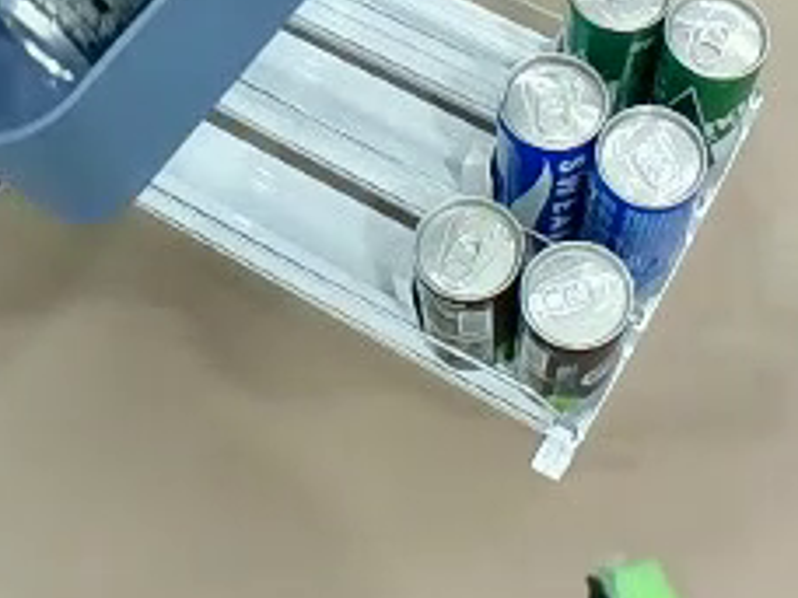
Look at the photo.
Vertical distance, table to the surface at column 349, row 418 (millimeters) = 0
